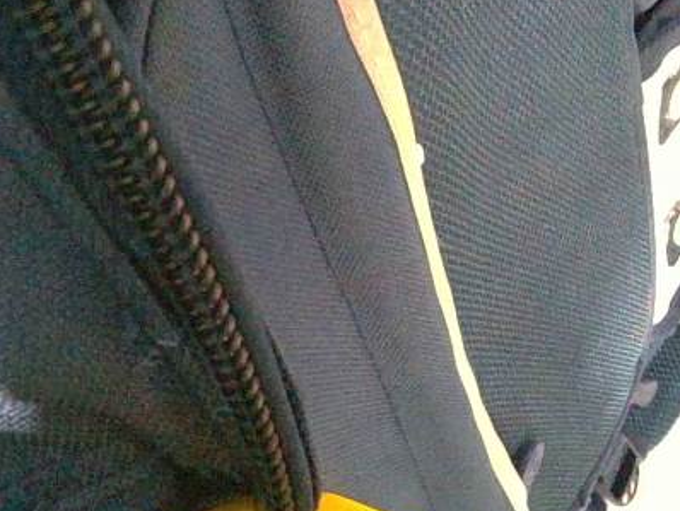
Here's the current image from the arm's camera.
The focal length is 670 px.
Input: Now determine: the spot at pixel x=667, y=156 or the spot at pixel x=433, y=487, which is farther from the camera?
Output: The spot at pixel x=667, y=156.
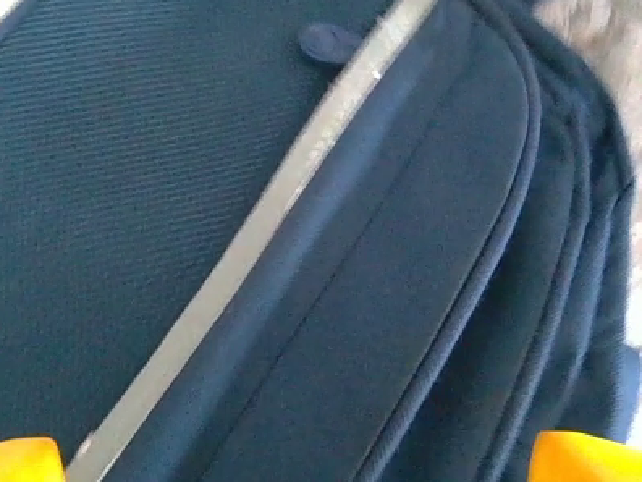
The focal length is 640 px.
Input: Now determine: the spot at pixel x=36, y=314 or the spot at pixel x=165, y=80, which is farther from the camera?
Output: The spot at pixel x=165, y=80.
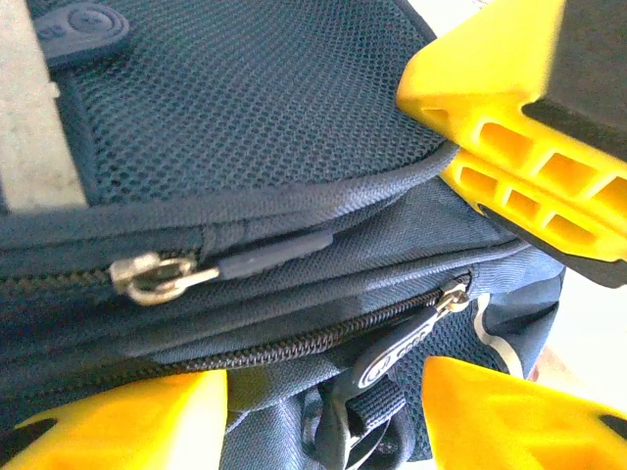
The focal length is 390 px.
Input: Now determine: the spot at pixel x=386, y=85 or the spot at pixel x=46, y=389, which is farther from the camera?
Output: The spot at pixel x=386, y=85.
